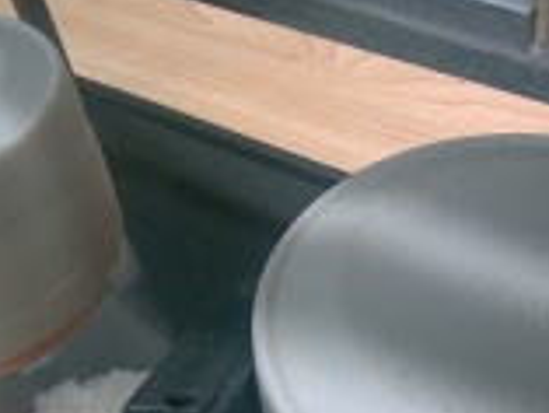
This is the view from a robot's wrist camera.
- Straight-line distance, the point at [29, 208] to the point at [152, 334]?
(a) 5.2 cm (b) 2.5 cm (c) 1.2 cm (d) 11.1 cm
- a
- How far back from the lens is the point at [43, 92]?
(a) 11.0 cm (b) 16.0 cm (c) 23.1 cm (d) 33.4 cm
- b
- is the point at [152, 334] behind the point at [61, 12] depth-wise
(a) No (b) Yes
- a
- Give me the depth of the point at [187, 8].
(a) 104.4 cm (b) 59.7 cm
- b
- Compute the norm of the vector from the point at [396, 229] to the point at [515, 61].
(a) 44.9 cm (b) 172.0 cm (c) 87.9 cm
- b
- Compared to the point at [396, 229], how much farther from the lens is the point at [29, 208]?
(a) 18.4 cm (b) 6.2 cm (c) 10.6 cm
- b
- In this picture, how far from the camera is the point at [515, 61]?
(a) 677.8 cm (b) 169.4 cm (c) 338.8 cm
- b
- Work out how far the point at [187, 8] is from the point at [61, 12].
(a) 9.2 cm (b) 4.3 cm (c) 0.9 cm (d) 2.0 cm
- a
